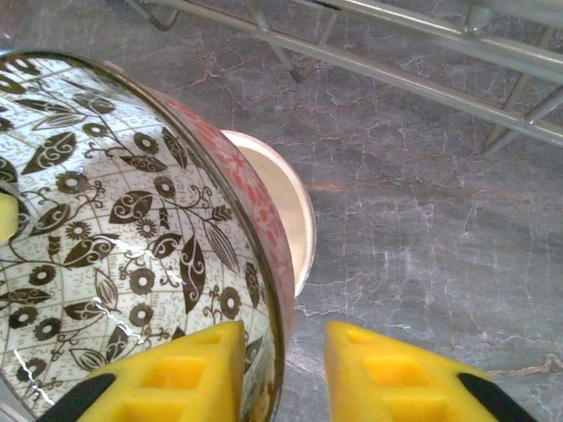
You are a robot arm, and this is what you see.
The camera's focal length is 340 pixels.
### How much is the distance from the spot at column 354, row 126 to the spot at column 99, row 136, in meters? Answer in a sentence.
Between the spot at column 354, row 126 and the spot at column 99, row 136, the distance is 0.162 meters.

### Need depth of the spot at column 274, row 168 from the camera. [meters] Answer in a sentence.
The depth at the spot at column 274, row 168 is 0.183 meters.

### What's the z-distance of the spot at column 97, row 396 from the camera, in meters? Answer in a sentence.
The distance between the lens and the spot at column 97, row 396 is 0.057 meters.

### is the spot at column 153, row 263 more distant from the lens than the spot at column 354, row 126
No

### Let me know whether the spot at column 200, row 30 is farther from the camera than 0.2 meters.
Yes

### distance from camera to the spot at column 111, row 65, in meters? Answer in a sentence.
From the lens, the spot at column 111, row 65 is about 0.292 meters away.

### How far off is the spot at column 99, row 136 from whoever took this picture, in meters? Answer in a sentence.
The spot at column 99, row 136 lies at roughly 0.112 meters from the camera.

